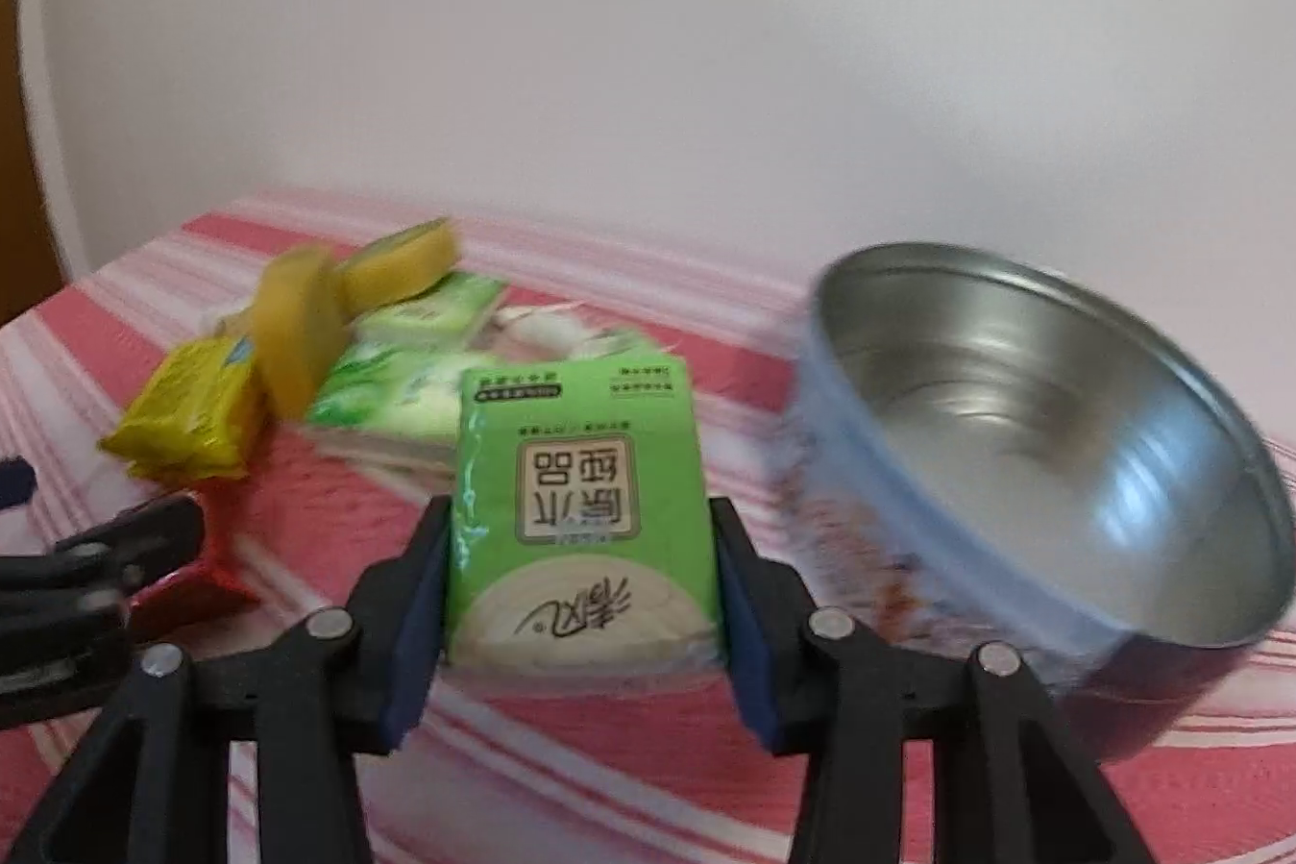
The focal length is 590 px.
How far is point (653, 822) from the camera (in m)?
0.13
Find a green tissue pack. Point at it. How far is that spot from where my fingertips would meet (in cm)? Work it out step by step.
Where the fingertips would meet: at (582, 527), depth: about 12.9 cm
Green tissue pack: at (580, 519), depth: about 10.5 cm
Forward = object depth - fingertip depth = 10.5 - 12.9 = -2.4 cm
Right of the fingertips: about -0.1 cm
Down from the fingertips: about -0.8 cm
Distance = sqrt(forward^2 + right^2 + down^2) = sqrt((-2.4)^2 + (-0.1)^2 + (-0.8)^2) = 2.5 cm
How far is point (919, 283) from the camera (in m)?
0.31
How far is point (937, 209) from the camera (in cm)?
35.2
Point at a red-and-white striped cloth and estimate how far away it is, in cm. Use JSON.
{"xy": [564, 826], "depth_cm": 13.1}
